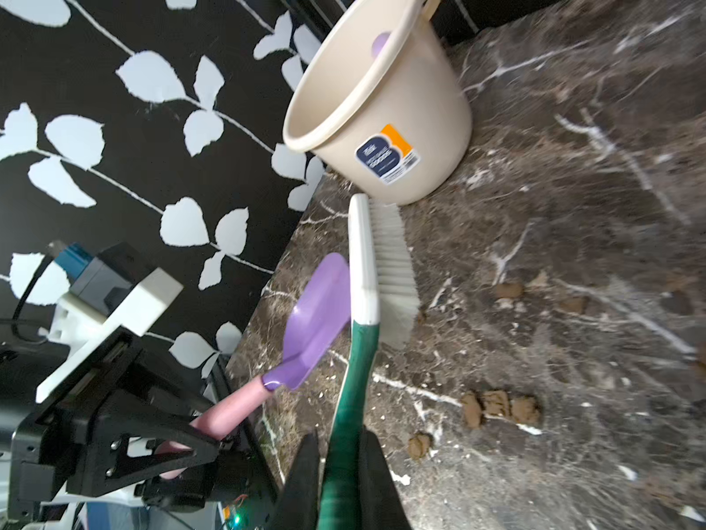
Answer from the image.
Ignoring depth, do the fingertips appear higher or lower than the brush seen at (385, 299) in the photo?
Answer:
lower
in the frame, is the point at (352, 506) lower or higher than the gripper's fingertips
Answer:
lower
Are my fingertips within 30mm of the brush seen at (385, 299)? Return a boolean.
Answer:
false
